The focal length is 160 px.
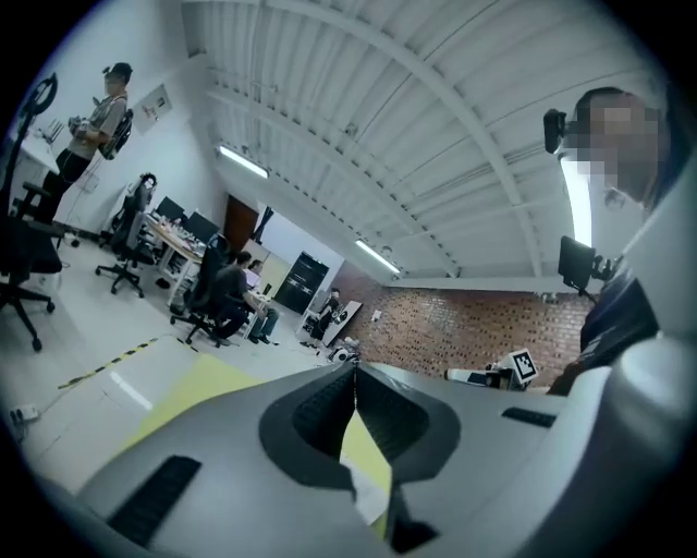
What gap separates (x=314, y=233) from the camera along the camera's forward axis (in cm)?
396.3

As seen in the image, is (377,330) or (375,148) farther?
(377,330)

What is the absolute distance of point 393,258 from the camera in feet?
13.207

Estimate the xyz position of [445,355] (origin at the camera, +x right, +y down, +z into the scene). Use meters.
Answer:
(1.493, 1.201, 2.260)

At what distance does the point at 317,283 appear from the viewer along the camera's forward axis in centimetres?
801.5

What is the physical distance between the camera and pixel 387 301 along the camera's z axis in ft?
14.219

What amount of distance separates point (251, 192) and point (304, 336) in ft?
12.751

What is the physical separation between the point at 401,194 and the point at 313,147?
53.74 inches

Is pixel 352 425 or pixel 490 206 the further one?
pixel 490 206

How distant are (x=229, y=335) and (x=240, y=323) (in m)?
0.200

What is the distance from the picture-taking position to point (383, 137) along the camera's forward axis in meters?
1.484

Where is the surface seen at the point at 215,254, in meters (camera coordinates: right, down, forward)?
(-1.348, -0.251, 1.354)

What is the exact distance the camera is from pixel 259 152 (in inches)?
98.43

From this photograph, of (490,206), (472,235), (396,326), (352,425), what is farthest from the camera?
(396,326)

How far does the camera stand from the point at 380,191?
2199mm

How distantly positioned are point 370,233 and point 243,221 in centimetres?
464.8

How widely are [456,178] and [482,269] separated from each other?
1.812m

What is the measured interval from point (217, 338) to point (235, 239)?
5016 millimetres

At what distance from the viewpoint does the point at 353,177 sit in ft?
6.686

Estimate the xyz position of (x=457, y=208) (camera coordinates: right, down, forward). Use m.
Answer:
(1.385, -0.925, 1.827)

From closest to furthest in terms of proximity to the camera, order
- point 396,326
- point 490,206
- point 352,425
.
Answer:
point 352,425 < point 490,206 < point 396,326

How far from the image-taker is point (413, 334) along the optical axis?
10.022 feet

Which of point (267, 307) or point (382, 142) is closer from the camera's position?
point (382, 142)
